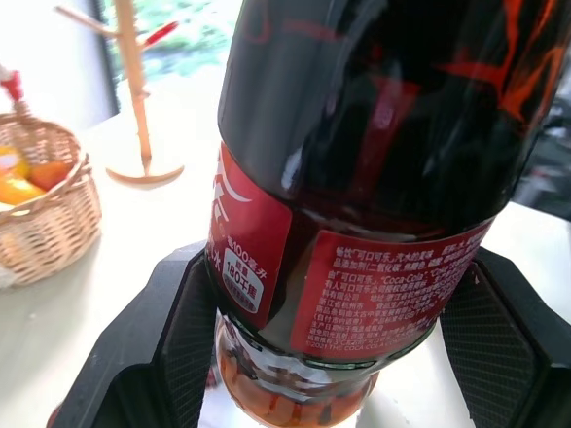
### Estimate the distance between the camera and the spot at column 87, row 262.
0.429 metres

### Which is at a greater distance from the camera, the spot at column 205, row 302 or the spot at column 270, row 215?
the spot at column 205, row 302

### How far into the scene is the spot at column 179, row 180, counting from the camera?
0.542 metres

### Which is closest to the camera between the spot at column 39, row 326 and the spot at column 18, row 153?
the spot at column 39, row 326

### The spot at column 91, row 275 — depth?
0.417 metres

